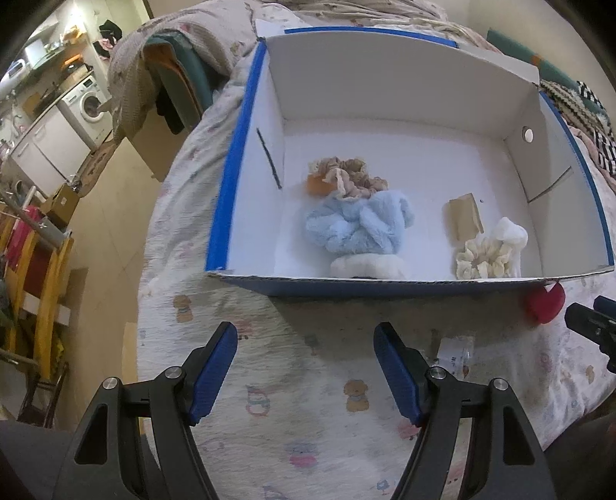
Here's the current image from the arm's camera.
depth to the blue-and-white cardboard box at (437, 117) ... 23 centimetres.
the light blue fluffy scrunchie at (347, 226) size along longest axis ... 9 centimetres.
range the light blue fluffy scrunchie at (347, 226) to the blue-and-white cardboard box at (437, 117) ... 21 centimetres.
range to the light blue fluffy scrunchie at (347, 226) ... 19 centimetres.
